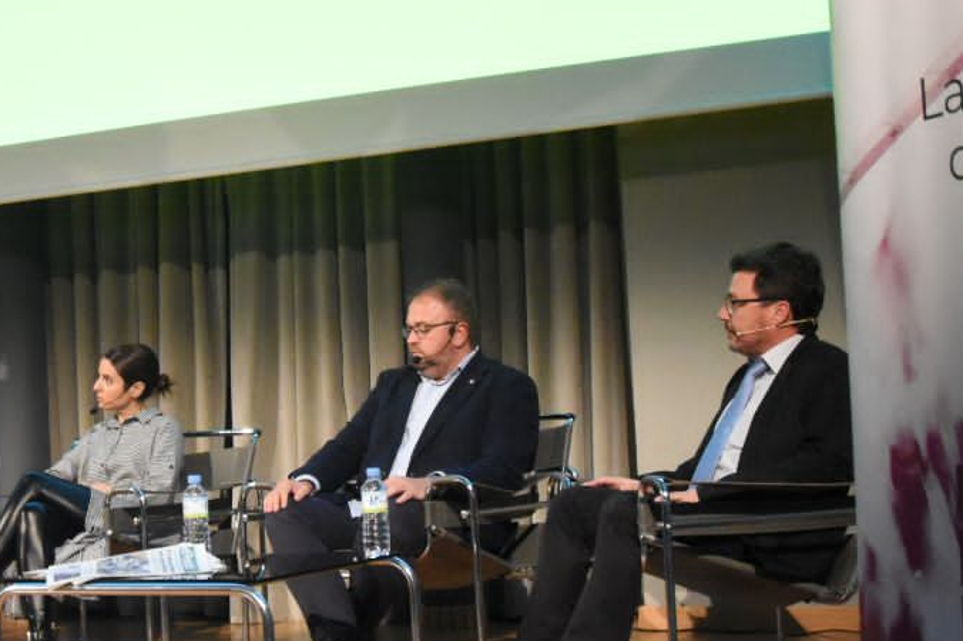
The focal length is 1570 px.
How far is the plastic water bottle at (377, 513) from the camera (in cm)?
334.4
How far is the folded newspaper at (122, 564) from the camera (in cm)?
313.1
